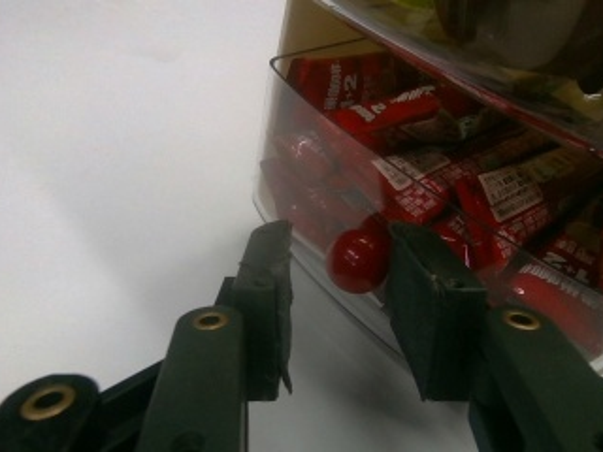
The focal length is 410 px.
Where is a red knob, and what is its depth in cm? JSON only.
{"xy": [360, 260], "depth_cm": 8.9}
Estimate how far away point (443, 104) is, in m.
0.128
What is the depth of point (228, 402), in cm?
5.0
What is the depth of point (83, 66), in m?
0.252
